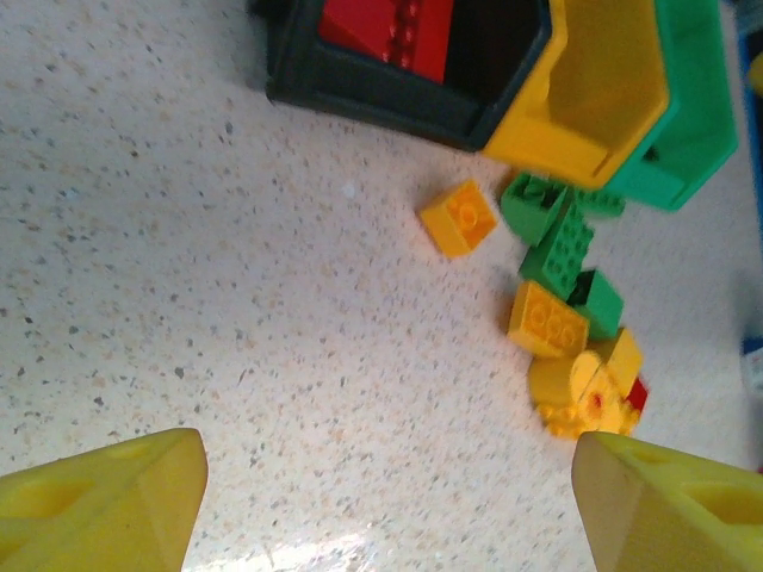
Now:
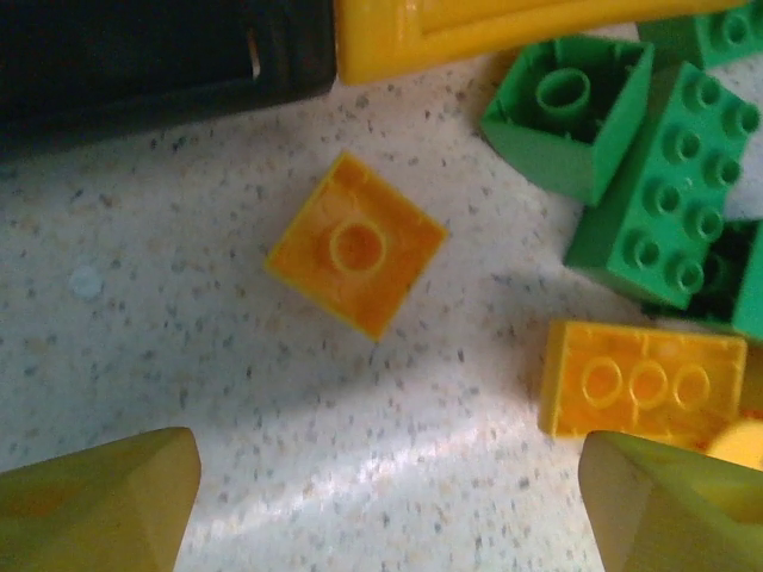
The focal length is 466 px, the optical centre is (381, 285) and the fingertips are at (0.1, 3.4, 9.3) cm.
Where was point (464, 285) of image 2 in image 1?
[481, 262]
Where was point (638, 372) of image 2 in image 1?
[551, 319]
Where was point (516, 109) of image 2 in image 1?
[515, 195]
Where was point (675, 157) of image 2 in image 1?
[567, 236]
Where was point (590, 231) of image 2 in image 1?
[530, 260]
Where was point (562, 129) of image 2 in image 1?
[536, 204]
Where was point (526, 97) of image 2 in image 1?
[518, 191]
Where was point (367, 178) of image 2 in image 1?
[476, 192]
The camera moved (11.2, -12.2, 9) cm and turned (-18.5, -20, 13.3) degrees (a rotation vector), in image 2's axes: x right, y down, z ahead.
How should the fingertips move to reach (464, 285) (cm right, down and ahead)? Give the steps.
In image 1: (481, 262)
Lens distortion: small
Corrected for the turn = (481, 262) rotated by (18.5, 20, -13.3) degrees = (661, 34)
Shift in y = 34 − 285 = -251 px
Pixels from centre = 34 − 285 = -251 px
Depth = (focal length × move down − pixels from centre × move ahead) ÷ shift = (466 × (-12.2) − (-251) × 9) ÷ (-251) = (-5685.2 − (-2259)) ÷ (-251) = -3426.2 ÷ (-251) = 13.7 cm
Right of the camera = (x − centre x) × depth ÷ focal length = (464 − 381) × 13.7 ÷ 466 = 2.4 cm
Down from the camera = (y − centre y) × depth ÷ focal length = (285 − 285) × 13.7 ÷ 466 = 0.0 cm
From the fingertips = (right, down, depth) − fingertips = (2.4, 0.0, 13.7) − (0.1, 3.4, 9.3) = (2.3, -3.4, 4.4) cm
Between the fingers? no
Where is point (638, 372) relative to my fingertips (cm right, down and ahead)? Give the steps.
In image 1: (551, 319)
Lens distortion: small
Corrected for the turn = (551, 319) rotated by (18.5, 20, -13.3) degrees = (772, 80)
Shift in y = 80 − 372 = -292 px
Pixels from centre = 80 − 285 = -205 px
Depth = (focal length × move down − pixels from centre × move ahead) ÷ shift = (466 × (-12.2) − (-205) × 9) ÷ (-292) = (-5685.2 − (-1845)) ÷ (-292) = -3840.2 ÷ (-292) = 13.2 cm
Right of the camera = (x − centre x) × depth ÷ focal length = (638 − 381) × 13.2 ÷ 466 = 7.3 cm
Down from the camera = (y − centre y) × depth ÷ focal length = (372 − 285) × 13.2 ÷ 466 = 2.5 cm
From the fingertips = (right, down, depth) − fingertips = (7.3, 2.5, 13.2) − (0.1, 3.4, 9.3) = (7.2, -0.9, 3.9) cm
Between the fingers? no
